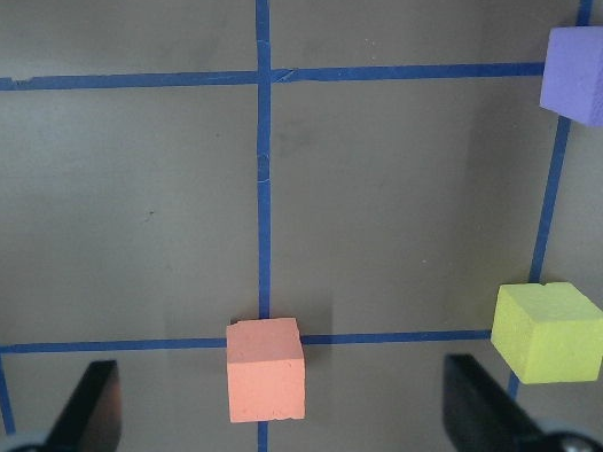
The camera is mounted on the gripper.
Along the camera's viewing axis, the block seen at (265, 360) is 41.7 cm out.
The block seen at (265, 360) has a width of 6.0 cm.
